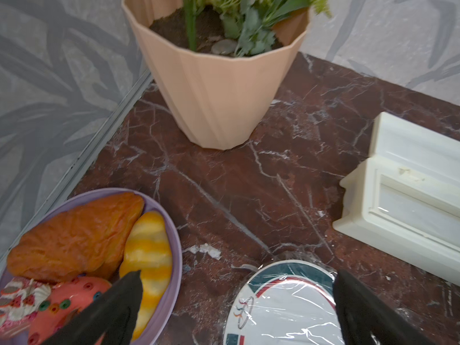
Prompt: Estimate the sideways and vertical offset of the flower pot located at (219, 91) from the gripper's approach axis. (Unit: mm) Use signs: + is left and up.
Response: +17, +67

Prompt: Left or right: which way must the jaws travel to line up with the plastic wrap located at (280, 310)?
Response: right

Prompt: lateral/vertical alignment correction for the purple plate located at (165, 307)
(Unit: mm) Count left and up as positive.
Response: +81, -142

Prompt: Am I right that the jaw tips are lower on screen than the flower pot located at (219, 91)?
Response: yes

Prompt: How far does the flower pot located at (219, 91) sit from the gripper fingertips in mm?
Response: 163

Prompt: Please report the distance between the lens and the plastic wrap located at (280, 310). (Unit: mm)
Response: 247

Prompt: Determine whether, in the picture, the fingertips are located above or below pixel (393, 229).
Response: below

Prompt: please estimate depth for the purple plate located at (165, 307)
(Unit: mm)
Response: 221

